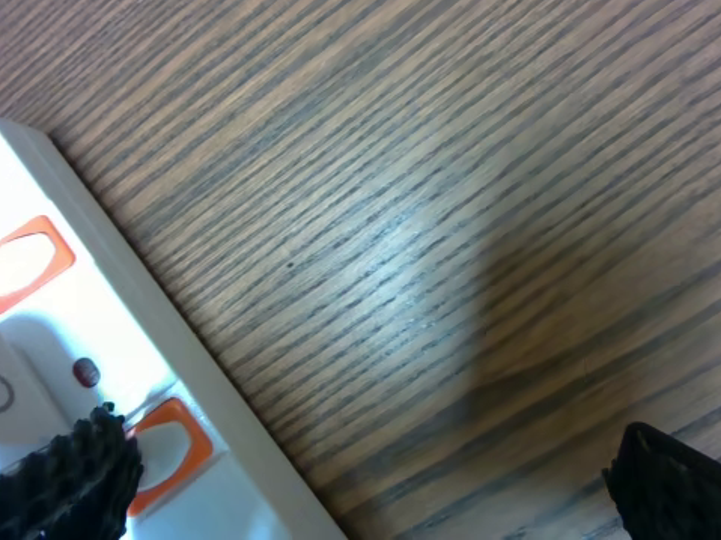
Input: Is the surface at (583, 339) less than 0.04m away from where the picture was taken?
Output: No
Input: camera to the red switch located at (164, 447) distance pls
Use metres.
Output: 0.108m
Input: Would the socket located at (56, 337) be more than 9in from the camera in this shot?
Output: No
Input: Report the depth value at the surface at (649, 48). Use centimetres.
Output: 10.4cm
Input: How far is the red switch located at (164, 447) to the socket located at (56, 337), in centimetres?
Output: 3.5cm
